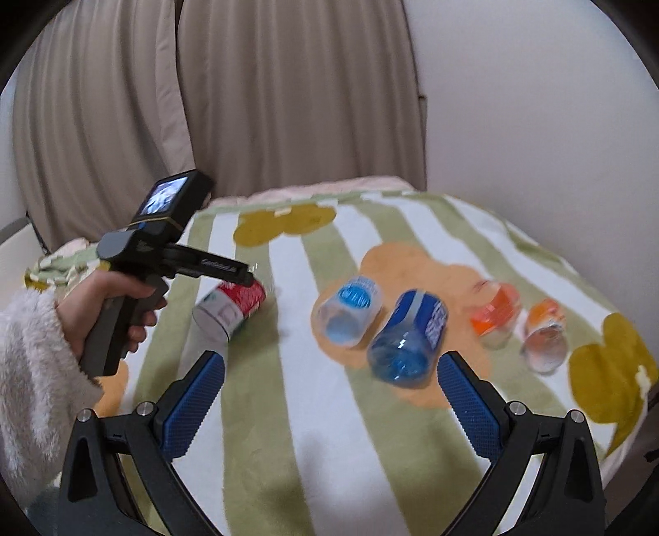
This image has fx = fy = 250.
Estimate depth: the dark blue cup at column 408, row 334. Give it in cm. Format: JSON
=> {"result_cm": 21.3}
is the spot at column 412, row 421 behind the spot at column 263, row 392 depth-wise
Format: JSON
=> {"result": false}
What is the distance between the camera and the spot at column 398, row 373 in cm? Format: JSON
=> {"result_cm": 22.2}
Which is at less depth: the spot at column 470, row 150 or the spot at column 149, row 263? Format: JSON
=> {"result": "spot at column 149, row 263"}
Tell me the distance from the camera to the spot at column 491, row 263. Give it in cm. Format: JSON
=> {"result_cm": 35.8}
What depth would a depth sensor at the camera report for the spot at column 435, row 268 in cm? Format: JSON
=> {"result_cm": 36.3}
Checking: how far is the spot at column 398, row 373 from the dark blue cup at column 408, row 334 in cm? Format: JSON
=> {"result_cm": 4.1}
